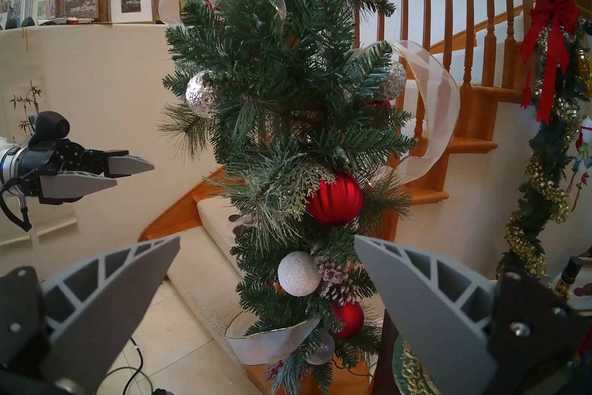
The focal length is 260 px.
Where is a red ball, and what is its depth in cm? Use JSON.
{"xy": [336, 204], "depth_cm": 31.7}
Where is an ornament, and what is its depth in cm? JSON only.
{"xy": [298, 275], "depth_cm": 37.7}
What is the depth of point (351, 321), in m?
0.431
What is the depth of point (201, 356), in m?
1.073
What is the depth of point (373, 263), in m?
0.095
